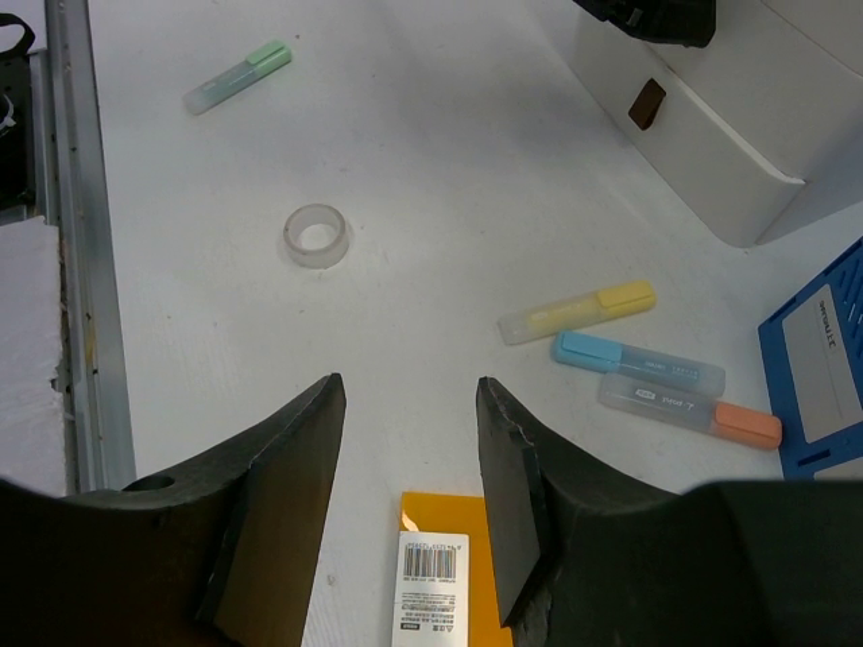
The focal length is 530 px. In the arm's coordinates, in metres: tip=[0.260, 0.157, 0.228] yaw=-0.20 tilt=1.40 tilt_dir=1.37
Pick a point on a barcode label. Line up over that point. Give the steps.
Barcode label: at (432, 587)
Going straight down, the gripper lands at: (417, 517)
Offset right in the picture: about 0.009 m
Offset up in the picture: about -0.039 m
Picture right, in the arm's axes = (cos(yaw), sin(yaw)) = (cos(-0.20), sin(-0.20)) = (0.980, -0.199)
Picture up, in the arm's axes = (-sin(yaw), cos(yaw)) = (0.199, 0.980)
Move = offset right * picture right + offset up * picture up = 0.009 * (0.980, -0.199) + (-0.039) * (0.199, 0.980) = (0.001, -0.040) m
New position = tip + move = (0.260, 0.157) + (0.001, -0.040) = (0.261, 0.117) m
Length of the move = sqrt(0.001^2 + (-0.040)^2) = 0.040 m
Lined up before moving (within 0.02 m)? 0.040 >= 0.02, so no
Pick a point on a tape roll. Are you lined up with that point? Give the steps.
Tape roll: at (316, 236)
Going straight down, the gripper lands at: (417, 517)
Offset right in the picture: about -0.089 m
Offset up in the picture: about 0.219 m
Picture right, in the arm's axes = (cos(yaw), sin(yaw)) = (cos(-0.20), sin(-0.20)) = (0.980, -0.199)
Picture up, in the arm's axes = (-sin(yaw), cos(yaw)) = (0.199, 0.980)
Move = offset right * picture right + offset up * picture up = -0.089 * (0.980, -0.199) + 0.219 * (0.199, 0.980) = (-0.044, 0.232) m
New position = tip + move = (0.260, 0.157) + (-0.044, 0.232) = (0.216, 0.389) m
Length of the move = sqrt((-0.044)^2 + 0.232^2) = 0.236 m
Lined up (within 0.02 m)? 0.236 >= 0.02, so no
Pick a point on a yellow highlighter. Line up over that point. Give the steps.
Yellow highlighter: at (577, 310)
Going straight down, the gripper lands at: (417, 517)
Offset right in the picture: about 0.113 m
Offset up in the picture: about 0.145 m
Picture right, in the arm's axes = (cos(yaw), sin(yaw)) = (cos(-0.20), sin(-0.20)) = (0.980, -0.199)
Picture up, in the arm's axes = (-sin(yaw), cos(yaw)) = (0.199, 0.980)
Move = offset right * picture right + offset up * picture up = 0.113 * (0.980, -0.199) + 0.145 * (0.199, 0.980) = (0.140, 0.120) m
New position = tip + move = (0.260, 0.157) + (0.140, 0.120) = (0.400, 0.277) m
Length of the move = sqrt(0.140^2 + 0.120^2) = 0.184 m
Lined up before moving (within 0.02 m)? 0.184 >= 0.02, so no
